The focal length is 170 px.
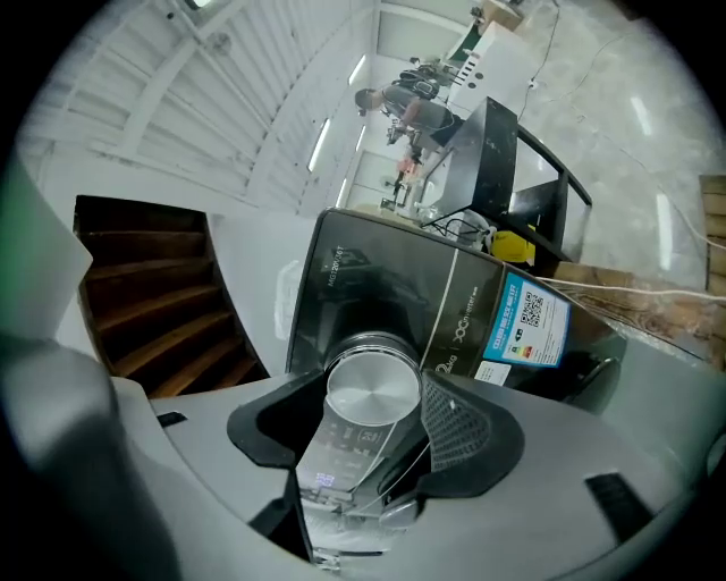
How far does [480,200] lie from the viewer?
438 mm

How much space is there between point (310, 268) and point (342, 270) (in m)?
0.02

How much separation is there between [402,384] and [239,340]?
1878mm

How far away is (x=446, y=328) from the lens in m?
0.11

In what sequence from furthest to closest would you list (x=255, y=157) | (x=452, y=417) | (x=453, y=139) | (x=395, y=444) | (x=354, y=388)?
(x=255, y=157) > (x=453, y=139) > (x=395, y=444) > (x=354, y=388) > (x=452, y=417)

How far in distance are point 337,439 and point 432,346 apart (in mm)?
111

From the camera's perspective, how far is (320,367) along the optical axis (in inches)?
4.20

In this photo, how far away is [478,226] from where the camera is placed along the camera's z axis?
0.94 m

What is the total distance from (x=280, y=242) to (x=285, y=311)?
1525 mm

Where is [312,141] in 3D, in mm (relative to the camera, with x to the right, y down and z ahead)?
(-1222, -3157, 2887)

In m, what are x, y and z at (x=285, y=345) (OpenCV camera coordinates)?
(-0.849, 0.569, 1.575)

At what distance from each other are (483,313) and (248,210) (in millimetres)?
2537

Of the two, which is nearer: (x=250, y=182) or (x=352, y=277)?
(x=352, y=277)

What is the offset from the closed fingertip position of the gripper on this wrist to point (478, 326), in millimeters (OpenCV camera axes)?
(85, -26, 3)

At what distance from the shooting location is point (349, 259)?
10.2cm

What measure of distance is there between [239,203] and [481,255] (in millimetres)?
2377

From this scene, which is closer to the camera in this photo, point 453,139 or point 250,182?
point 453,139

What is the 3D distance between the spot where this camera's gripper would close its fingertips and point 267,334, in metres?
1.81

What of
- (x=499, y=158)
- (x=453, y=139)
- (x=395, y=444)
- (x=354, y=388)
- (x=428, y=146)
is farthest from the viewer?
(x=428, y=146)

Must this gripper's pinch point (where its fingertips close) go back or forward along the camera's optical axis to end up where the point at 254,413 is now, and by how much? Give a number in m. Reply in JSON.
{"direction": "back", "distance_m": 0.061}

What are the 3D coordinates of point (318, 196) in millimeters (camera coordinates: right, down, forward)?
(-1462, -2616, 4410)

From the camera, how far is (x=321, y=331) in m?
0.10

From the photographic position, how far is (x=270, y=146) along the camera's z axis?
5.860 feet

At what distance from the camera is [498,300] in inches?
4.25

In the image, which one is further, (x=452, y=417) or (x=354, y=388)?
(x=354, y=388)

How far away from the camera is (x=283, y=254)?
154.8cm

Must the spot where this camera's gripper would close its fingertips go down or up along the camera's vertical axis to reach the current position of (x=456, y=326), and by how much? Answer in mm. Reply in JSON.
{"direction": "up", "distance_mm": 28}
